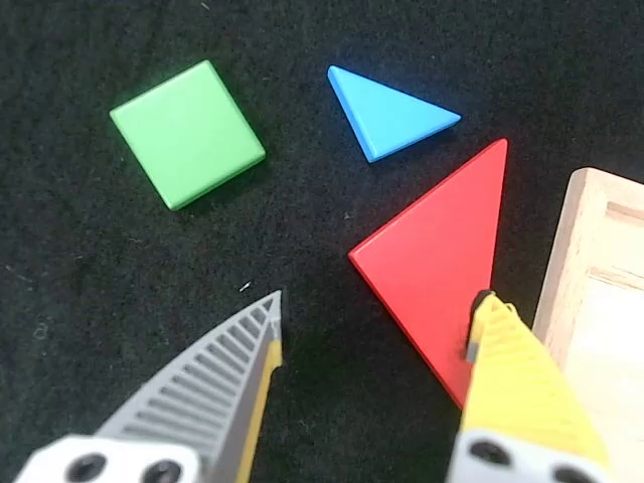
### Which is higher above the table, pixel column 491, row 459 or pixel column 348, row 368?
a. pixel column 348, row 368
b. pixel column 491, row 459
b. pixel column 491, row 459

